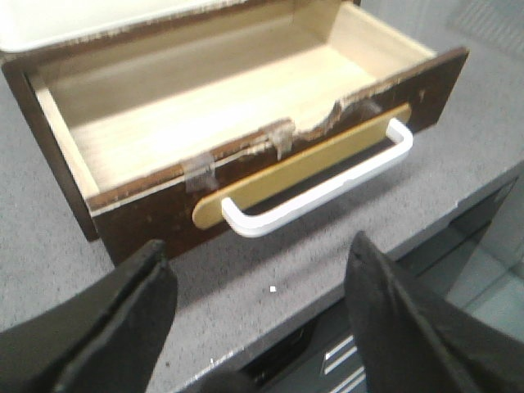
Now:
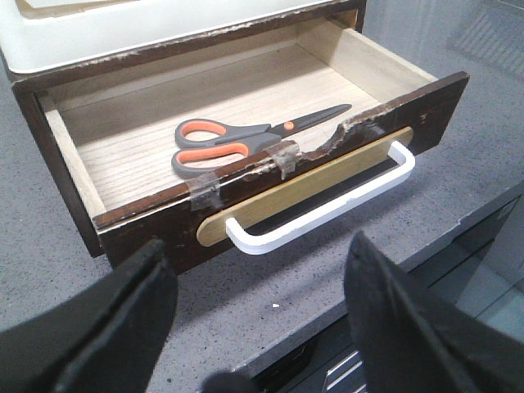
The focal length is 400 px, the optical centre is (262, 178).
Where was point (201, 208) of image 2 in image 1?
[197, 189]
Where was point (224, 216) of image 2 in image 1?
[220, 197]
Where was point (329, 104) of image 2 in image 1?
[327, 82]
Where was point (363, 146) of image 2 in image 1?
[360, 124]
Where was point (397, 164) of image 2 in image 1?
[395, 143]
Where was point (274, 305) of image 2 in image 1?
[271, 289]
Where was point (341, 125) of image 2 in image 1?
[338, 103]
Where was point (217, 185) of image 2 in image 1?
[212, 165]
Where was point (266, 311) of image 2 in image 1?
[263, 295]
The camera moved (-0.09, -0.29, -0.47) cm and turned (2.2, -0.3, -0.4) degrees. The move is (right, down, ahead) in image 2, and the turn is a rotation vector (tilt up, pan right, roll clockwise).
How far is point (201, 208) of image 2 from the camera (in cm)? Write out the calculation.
Match in image 1: (197, 189)
Lens distortion: small
With the camera's turn undone = (197, 189) rotated by (-2.2, 0.3, 0.4) degrees = (199, 204)
Parallax in y = 204 - 208 = -4 px, too small to triangulate
Depth by eye ≈ 25.1 cm
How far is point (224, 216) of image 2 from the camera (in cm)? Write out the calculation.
Match in image 1: (220, 197)
Lens distortion: small
With the camera's turn undone = (220, 197) rotated by (-2.2, 0.3, 0.4) degrees = (222, 212)
Parallax in y = 212 - 216 = -4 px, too small to triangulate
Depth by eye ≈ 26.4 cm
